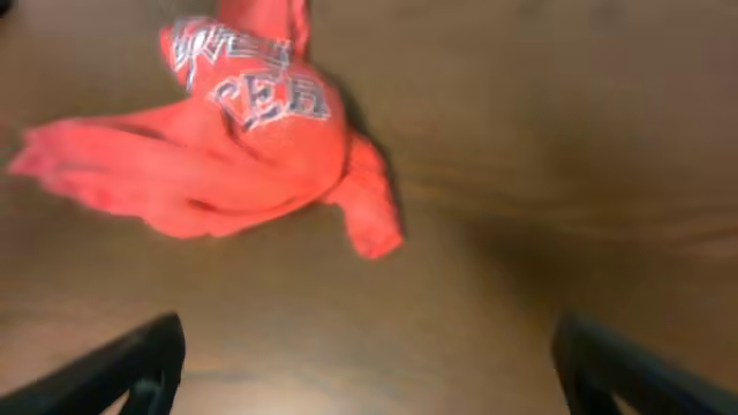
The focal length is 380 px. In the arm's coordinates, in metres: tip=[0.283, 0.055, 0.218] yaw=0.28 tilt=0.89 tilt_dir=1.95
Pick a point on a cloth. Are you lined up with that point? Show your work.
Cloth: at (205, 165)
Going straight down, the gripper lands at: (402, 375)
Error right in the picture ~ -0.169 m
Error up in the picture ~ 0.171 m
Picture right, in the arm's axes = (cos(yaw), sin(yaw)) = (cos(0.28), sin(0.28)) = (0.961, 0.276)
Picture up, in the arm's axes = (-sin(yaw), cos(yaw)) = (-0.276, 0.961)
Move = error right * picture right + error up * picture up = -0.169 * (0.961, 0.276) + 0.171 * (-0.276, 0.961) = (-0.210, 0.118) m
Goal = tip + move = (0.283, 0.055) + (-0.210, 0.118) = (0.073, 0.173) m
Distance to move = sqrt((-0.210)**2 + 0.118**2) = 0.241 m
Lined up (within 0.02 m)? 0.241 >= 0.02, so no
